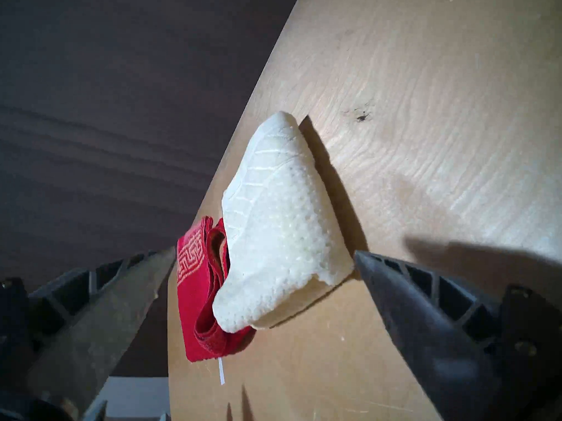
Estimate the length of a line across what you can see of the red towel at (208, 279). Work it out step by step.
Real size ~ 18.2 cm
Opposite edges: (199, 222), (221, 356)
Size in pixels = sqrt((221 - 199)**2 + (356 - 222)**2) = 136 px
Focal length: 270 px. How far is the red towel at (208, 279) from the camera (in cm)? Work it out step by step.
Distance = focal length * real size / size in pixels = 270 * 18.2 / 136 = 36.1 cm
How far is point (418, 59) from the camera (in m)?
0.19
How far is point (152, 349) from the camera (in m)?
2.02
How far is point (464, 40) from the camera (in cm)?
15.5
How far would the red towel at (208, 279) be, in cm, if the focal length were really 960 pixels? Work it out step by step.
Distance = focal length * real size / size in pixels = 960 * 18.2 / 136 = 128.5 cm
